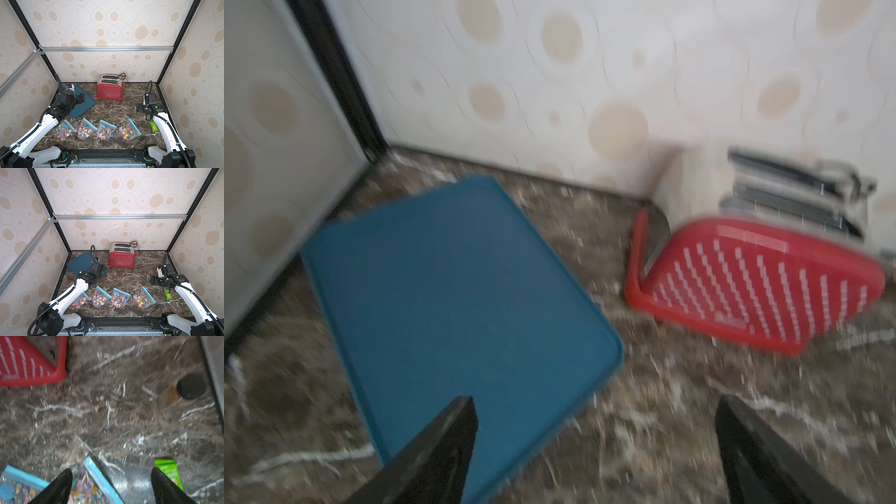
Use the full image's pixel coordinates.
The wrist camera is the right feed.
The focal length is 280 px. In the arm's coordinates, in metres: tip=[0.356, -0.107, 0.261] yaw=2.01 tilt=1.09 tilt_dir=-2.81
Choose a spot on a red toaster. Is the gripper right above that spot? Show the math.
Red toaster: at (757, 283)
Going straight down, the gripper lands at: (543, 445)
Error right in the picture ≈ 0.225 m
Error up in the picture ≈ 0.146 m
Picture right, in the arm's axes = (cos(yaw), sin(yaw)) = (cos(2.01), sin(2.01)) = (-0.425, 0.905)
Picture up, in the arm's axes = (-sin(yaw), cos(yaw)) = (-0.905, -0.425)
Move = error right × picture right + error up × picture up = 0.225 × (-0.425, 0.905) + 0.146 × (-0.905, -0.425) = (-0.228, 0.142) m
Target = tip + move = (0.356, -0.107) + (-0.228, 0.142) = (0.128, 0.035) m
Distance to move = √((-0.228)² + 0.142²) = 0.269 m
Lined up (within 0.02 m)? 0.269 ≥ 0.02, so no
